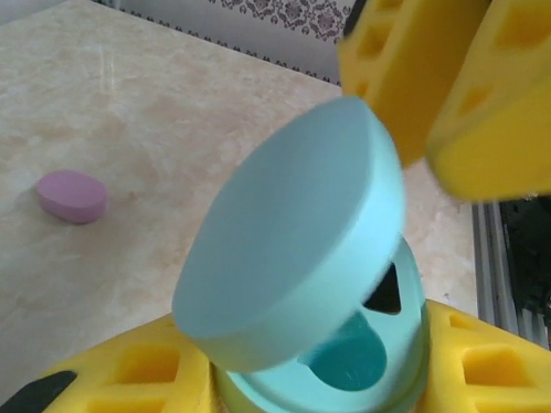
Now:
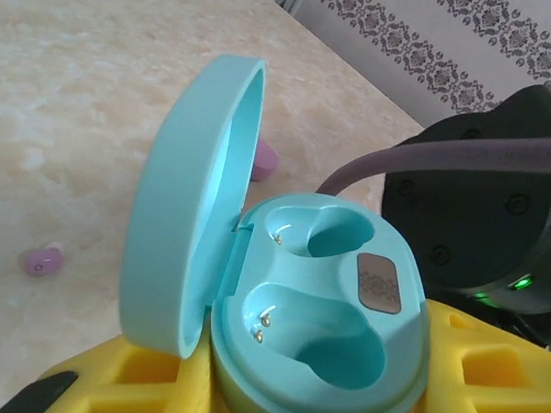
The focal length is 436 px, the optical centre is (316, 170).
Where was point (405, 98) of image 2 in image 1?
[269, 46]
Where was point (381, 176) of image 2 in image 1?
[255, 144]
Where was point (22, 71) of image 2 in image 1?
out of view
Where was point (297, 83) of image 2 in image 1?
[129, 83]
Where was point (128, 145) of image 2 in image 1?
out of view
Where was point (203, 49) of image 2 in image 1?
out of view
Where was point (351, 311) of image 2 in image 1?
moved
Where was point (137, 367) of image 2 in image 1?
on the gripper
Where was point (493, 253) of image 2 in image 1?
out of view
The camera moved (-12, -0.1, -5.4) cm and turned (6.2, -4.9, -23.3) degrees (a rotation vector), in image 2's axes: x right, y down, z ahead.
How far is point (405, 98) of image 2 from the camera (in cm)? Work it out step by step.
Match in image 1: (269, 46)
Lens distortion: small
Without the rotation = (269, 46) rotated by (-6.2, 4.9, 23.3) degrees = (348, 94)
Shift in x = 348 - 405 = -57 px
Pixels from centre = 348 - 316 = 32 px
Depth = (focal length * move right - pixels from centre * move ahead) / shift = (436 * (-12) - 32 * (-5.4)) / (-57) = (-5232 - (-172.8)) / (-57) = -5059.2 / (-57) = 88.8 cm
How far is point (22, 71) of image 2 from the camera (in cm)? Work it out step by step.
Match in image 1: out of view, so can't triangulate
Estimated depth ~ 40.4 cm
